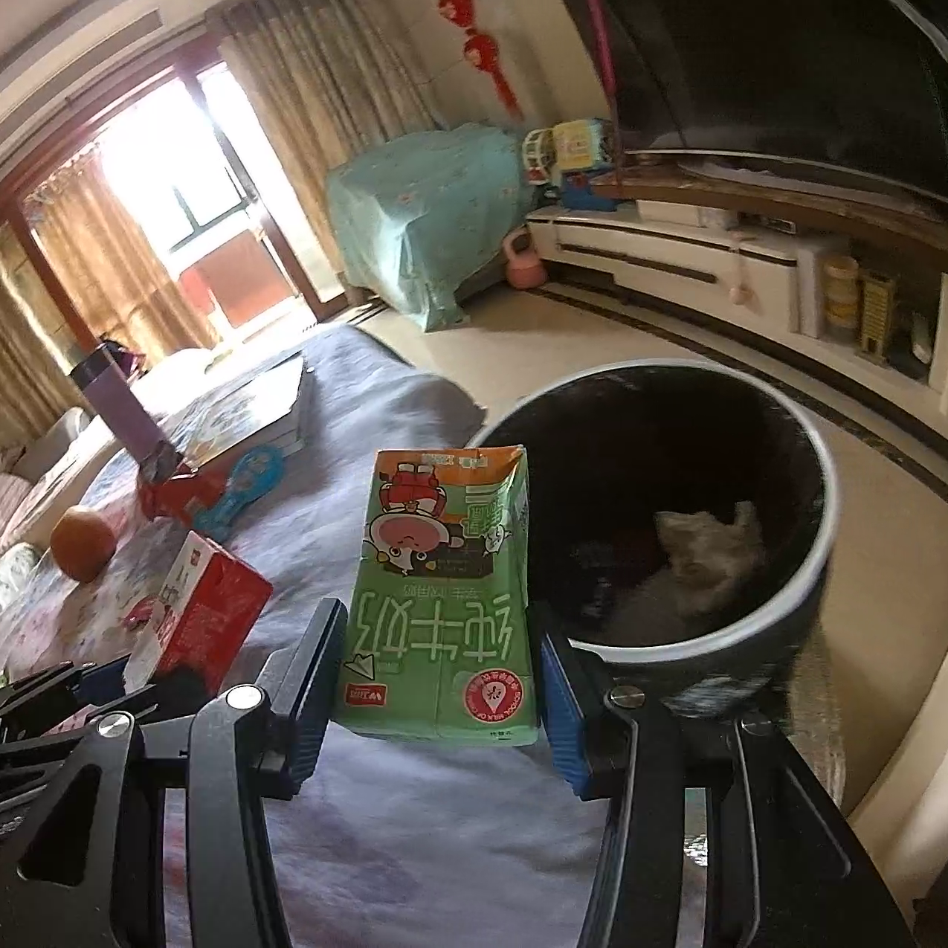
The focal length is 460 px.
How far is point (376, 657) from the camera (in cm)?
10.1
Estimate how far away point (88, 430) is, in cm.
166.5
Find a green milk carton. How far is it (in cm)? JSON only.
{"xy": [447, 598], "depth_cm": 10.8}
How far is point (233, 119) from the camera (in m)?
1.595
